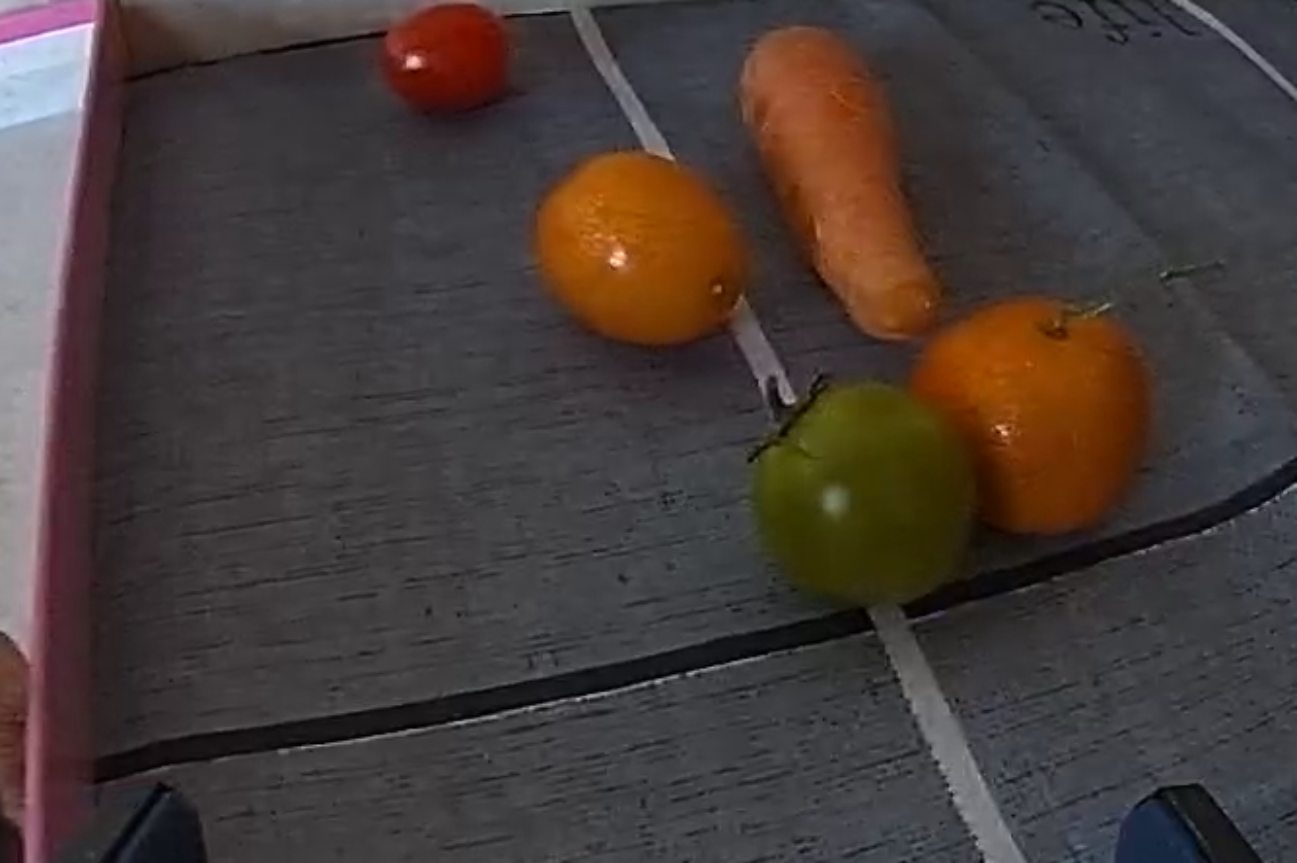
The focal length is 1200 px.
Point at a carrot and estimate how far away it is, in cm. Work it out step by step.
Position in the image: (844, 179)
Opposite edges: (781, 209), (901, 163)
Apparent span = sqrt((901 - 781)**2 + (209 - 163)**2) = 129 px
Actual span ~ 2.6 cm
Depth = focal length * actual span / apparent span = 1200 * 2.6 / 129 = 24.2 cm
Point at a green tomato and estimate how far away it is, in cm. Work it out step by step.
Position in the image: (862, 488)
Opposite edges: (749, 494), (977, 494)
Apparent span = 977 - 749 = 228 px
Actual span ~ 3.3 cm
Depth = focal length * actual span / apparent span = 1200 * 3.3 / 228 = 17.4 cm
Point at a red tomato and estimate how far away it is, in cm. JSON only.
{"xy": [448, 55], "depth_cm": 26.5}
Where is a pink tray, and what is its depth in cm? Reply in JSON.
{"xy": [63, 457], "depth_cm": 16.5}
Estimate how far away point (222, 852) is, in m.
0.148
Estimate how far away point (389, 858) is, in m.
0.150
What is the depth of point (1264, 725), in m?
0.163
